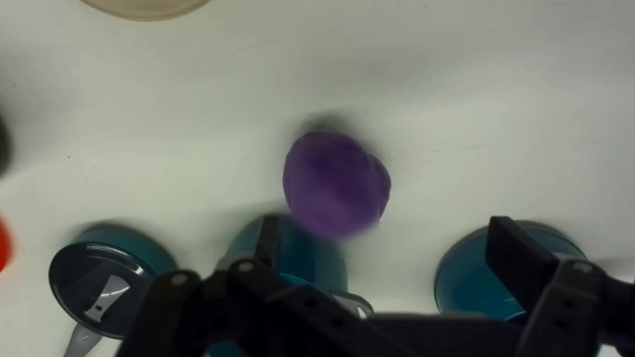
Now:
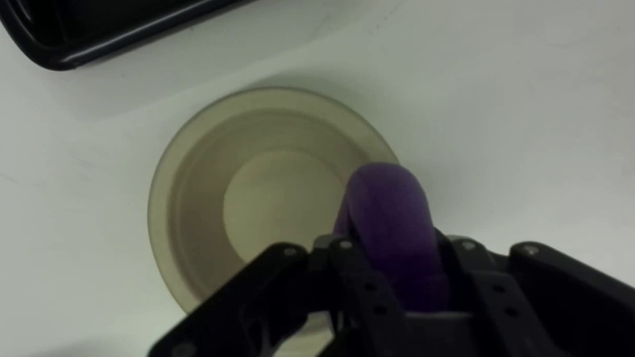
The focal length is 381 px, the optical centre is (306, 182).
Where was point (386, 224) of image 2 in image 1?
moved
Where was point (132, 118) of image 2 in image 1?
out of view
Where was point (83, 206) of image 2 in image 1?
out of view
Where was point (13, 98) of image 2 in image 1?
out of view
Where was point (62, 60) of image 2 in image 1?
out of view
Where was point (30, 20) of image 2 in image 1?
out of view
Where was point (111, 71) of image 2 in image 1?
out of view
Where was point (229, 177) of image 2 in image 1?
out of view
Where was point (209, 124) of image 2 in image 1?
out of view
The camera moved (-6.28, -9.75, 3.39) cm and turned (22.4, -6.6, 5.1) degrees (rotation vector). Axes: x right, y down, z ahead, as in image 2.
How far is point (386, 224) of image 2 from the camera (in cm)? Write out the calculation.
Same point in image 1: it moved, so can't triangulate
Estimated depth ≈ 14.3 cm
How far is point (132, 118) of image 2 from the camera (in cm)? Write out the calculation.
Same point in image 1: out of view, so can't triangulate
Estimated depth ≈ 26.8 cm
